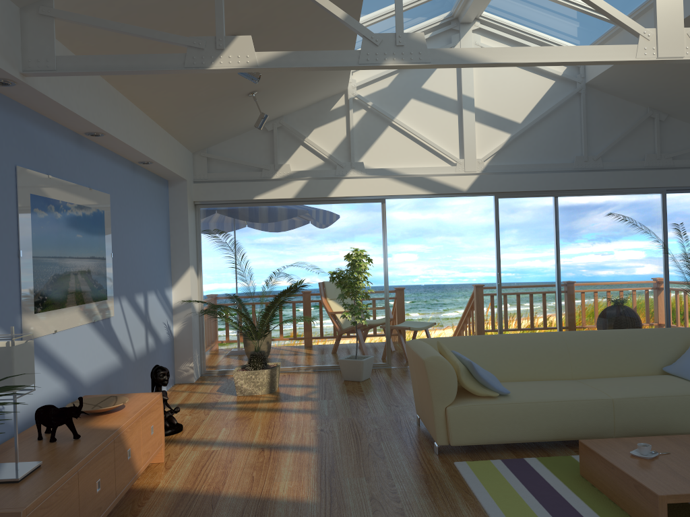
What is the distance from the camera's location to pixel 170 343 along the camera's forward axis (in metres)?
6.30

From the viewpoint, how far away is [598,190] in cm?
702

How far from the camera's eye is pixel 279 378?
6.54 metres

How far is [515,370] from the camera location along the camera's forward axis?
4.47 metres

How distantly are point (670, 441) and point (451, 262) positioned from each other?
10293 millimetres

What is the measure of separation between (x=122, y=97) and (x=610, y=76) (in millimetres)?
5169

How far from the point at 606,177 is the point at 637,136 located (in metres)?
0.67

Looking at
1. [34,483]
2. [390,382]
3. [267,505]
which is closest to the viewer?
[34,483]

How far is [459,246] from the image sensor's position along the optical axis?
13531 millimetres

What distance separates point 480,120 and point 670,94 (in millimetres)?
2040

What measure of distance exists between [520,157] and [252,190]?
3.16m

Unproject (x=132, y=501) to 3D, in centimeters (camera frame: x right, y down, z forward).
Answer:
(-116, 133, 327)

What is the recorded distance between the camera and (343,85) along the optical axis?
21.9 ft

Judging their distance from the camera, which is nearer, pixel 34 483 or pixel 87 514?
pixel 34 483

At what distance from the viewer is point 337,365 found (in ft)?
22.8

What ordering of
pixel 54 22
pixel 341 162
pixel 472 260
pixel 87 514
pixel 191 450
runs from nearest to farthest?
pixel 87 514, pixel 54 22, pixel 191 450, pixel 341 162, pixel 472 260

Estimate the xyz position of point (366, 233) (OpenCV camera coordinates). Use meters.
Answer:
(0.25, -0.30, 6.98)

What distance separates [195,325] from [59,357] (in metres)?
3.04

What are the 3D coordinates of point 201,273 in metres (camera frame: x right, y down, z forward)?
(-1.66, 0.17, 6.88)

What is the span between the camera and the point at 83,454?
2668 millimetres

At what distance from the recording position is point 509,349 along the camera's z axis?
453 cm

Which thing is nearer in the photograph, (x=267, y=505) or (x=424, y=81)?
(x=267, y=505)

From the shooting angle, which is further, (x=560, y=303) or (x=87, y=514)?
(x=560, y=303)
